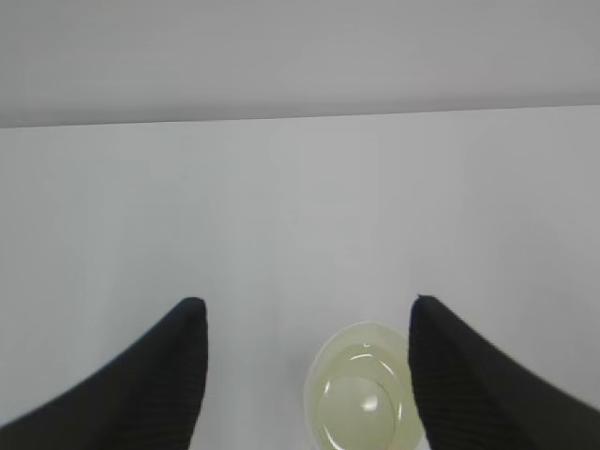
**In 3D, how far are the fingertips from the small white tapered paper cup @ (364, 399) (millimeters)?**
218mm

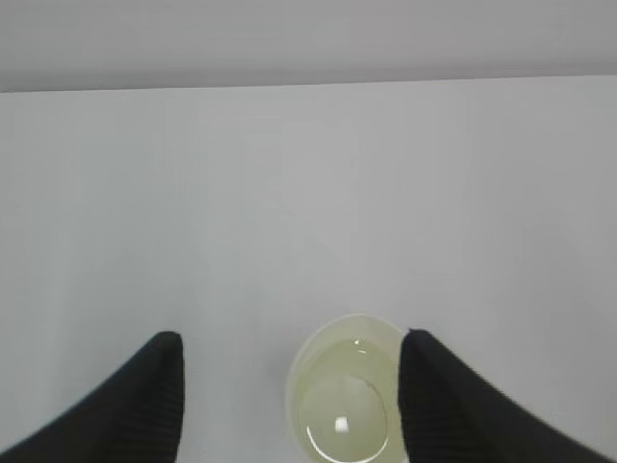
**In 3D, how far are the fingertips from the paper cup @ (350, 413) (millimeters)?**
211mm

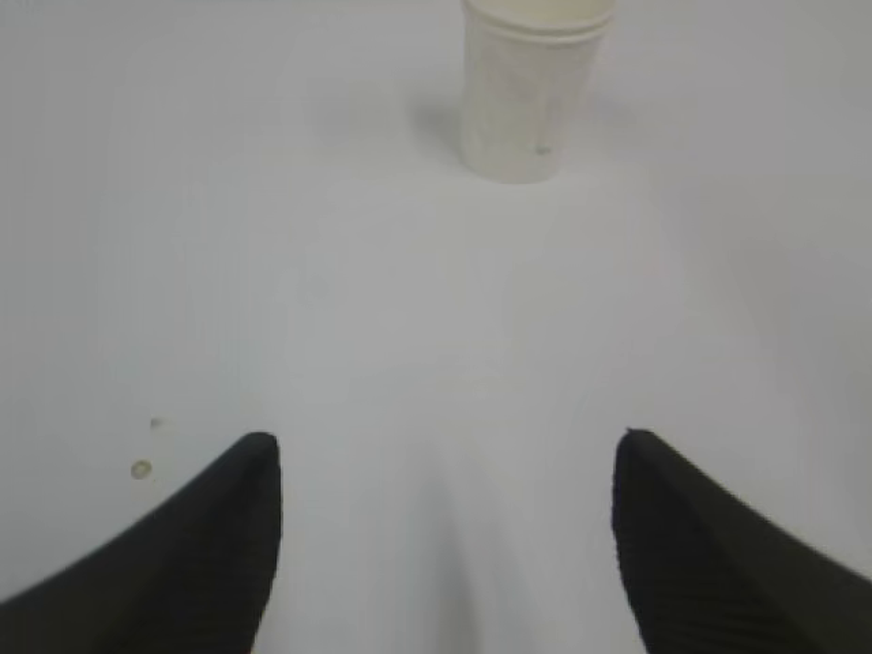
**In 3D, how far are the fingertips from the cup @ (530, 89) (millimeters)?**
231mm

